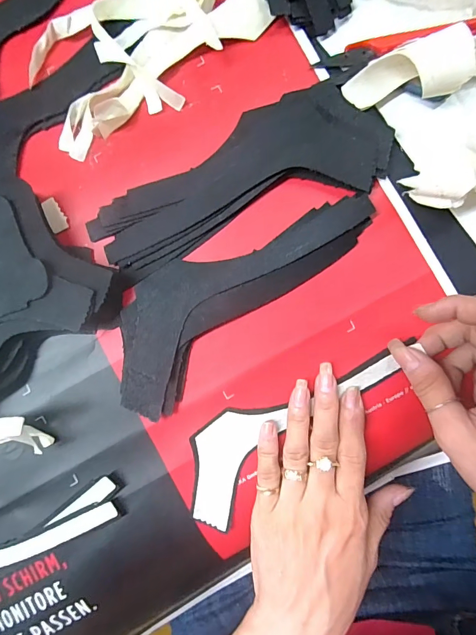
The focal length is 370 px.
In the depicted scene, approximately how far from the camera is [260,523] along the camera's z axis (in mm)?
237

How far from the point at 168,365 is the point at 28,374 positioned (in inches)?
4.01

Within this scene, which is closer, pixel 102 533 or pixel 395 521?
pixel 102 533

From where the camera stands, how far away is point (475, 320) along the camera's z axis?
19.8 cm

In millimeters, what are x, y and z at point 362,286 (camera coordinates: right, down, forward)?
(86, -21, 255)

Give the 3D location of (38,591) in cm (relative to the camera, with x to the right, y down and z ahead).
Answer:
(-13.7, 18.8, 25.5)

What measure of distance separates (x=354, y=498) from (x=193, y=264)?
0.181 m

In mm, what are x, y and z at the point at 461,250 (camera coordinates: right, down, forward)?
(154, -46, 255)

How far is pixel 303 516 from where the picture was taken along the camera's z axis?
227 millimetres

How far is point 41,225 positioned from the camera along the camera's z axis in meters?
0.236

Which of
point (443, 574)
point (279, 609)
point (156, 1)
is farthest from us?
point (443, 574)

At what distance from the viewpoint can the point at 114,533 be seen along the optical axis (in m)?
0.253

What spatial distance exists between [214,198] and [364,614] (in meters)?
0.371

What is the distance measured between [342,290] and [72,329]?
0.590 feet

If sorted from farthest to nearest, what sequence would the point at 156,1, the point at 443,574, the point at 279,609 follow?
1. the point at 443,574
2. the point at 156,1
3. the point at 279,609

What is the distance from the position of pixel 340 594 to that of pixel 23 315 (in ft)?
0.842

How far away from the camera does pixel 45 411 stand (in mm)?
260

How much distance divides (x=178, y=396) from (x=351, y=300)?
135mm

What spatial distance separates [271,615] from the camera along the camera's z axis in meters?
0.220

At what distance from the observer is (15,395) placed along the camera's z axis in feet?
0.849

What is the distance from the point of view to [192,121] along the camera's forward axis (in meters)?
0.260

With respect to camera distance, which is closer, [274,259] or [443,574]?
[274,259]
